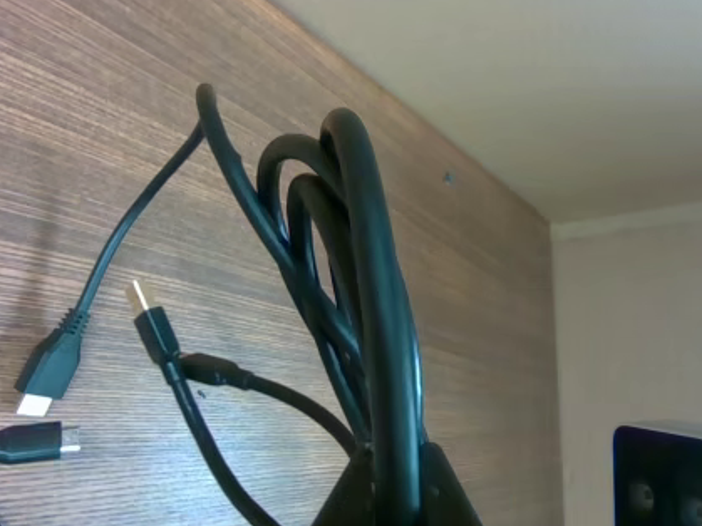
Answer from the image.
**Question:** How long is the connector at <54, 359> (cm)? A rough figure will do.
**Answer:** Around 5 cm

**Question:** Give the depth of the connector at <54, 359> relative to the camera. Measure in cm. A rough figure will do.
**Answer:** Around 26 cm

